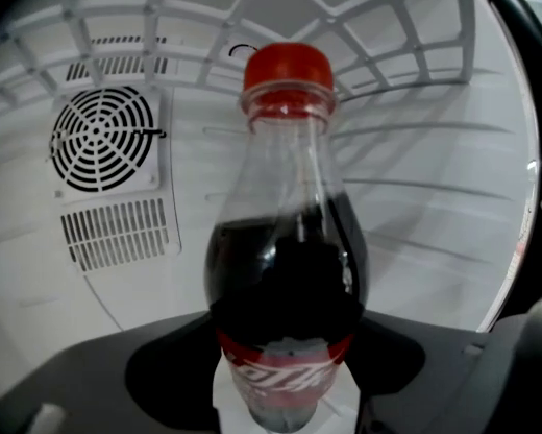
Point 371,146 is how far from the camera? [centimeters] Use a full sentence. The range from the camera to point 371,146 is 10.3 cm.
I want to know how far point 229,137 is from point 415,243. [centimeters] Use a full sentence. Point 415,243 lies at a distance from point 229,137 of about 17.5 cm.
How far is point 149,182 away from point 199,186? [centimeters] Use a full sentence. The real-world distance between point 149,182 and point 199,186 is approximately 4.1 cm.
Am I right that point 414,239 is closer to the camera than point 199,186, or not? Yes
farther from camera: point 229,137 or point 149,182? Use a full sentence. When point 229,137 and point 149,182 are compared by camera distance, the farther is point 229,137.
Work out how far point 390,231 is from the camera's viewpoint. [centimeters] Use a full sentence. From the lens, point 390,231 is about 9.9 cm away.
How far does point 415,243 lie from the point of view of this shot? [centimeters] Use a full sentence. The depth of point 415,243 is 8.4 cm.
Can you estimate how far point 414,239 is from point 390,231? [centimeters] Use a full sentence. Point 390,231 and point 414,239 are 1.9 cm apart.
